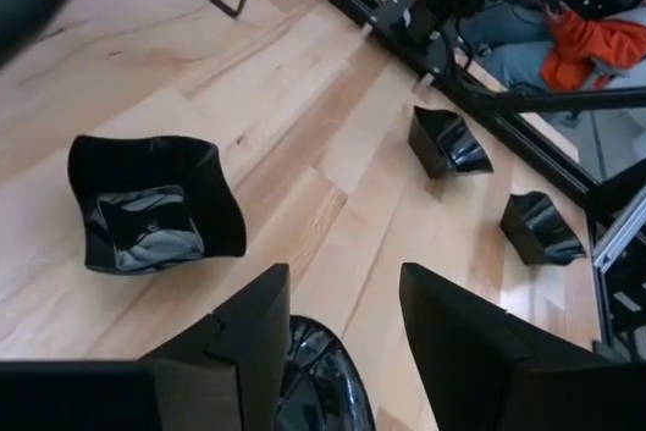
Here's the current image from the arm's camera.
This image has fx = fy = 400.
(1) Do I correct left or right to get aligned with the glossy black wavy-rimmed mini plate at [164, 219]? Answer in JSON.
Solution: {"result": "left"}
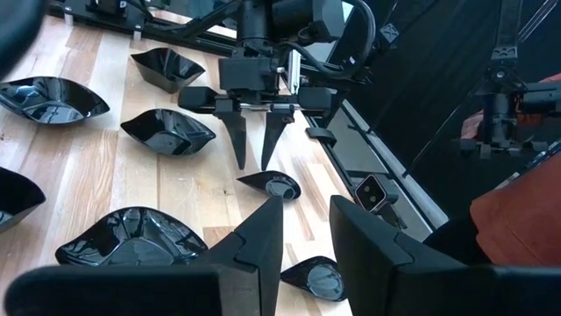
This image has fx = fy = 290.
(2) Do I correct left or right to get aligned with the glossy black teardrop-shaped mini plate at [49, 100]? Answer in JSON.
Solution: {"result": "left"}
